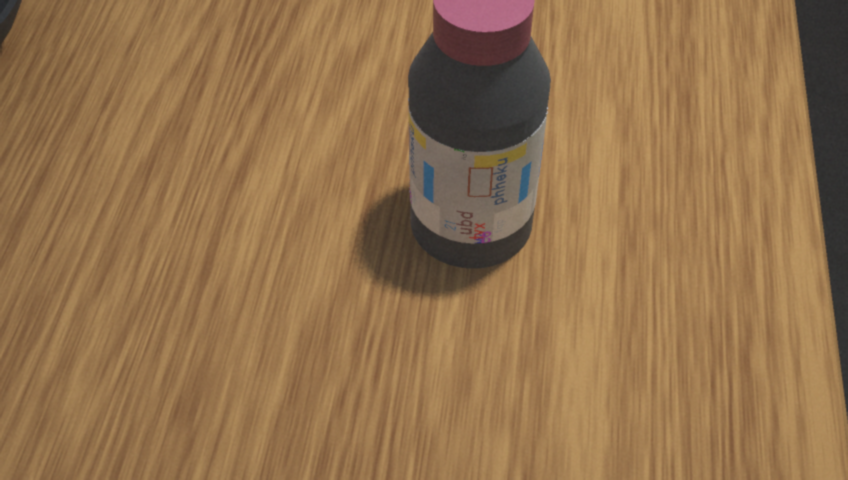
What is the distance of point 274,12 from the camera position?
1.521 feet

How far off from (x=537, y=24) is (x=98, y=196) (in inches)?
7.89

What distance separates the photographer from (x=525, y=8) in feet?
1.003

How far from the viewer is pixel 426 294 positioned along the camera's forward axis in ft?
1.211

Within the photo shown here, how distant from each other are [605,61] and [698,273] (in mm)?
114

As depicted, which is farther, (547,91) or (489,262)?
(489,262)

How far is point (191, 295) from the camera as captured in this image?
0.369 m

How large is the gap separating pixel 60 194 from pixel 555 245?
18.9cm

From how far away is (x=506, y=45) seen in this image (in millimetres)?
305

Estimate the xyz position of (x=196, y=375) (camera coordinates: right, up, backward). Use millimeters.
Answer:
(-76, -45, -349)

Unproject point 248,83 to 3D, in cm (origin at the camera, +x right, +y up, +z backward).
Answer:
(-7.3, 6.5, -43.6)

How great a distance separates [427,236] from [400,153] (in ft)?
0.169

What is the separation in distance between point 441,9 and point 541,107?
4.6 cm

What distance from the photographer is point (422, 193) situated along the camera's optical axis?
14.06 inches

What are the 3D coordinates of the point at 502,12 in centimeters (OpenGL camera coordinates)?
(2.3, 6.6, -30.5)

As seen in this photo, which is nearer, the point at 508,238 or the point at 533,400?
the point at 533,400

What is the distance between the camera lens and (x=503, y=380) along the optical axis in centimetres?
34.8

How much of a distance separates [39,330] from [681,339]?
0.221 m

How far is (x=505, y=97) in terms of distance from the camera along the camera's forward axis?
316 mm

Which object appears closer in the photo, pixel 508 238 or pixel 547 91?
pixel 547 91

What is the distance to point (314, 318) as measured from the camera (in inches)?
14.29
